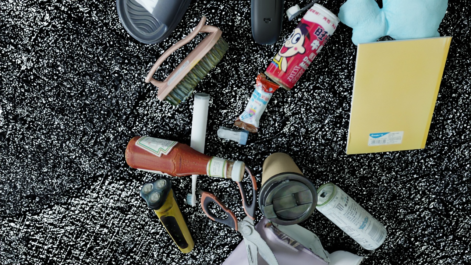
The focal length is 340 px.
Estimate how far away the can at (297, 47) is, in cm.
54.5
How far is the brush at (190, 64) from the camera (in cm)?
54.8
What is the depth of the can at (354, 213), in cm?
64.2
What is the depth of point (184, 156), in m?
0.553
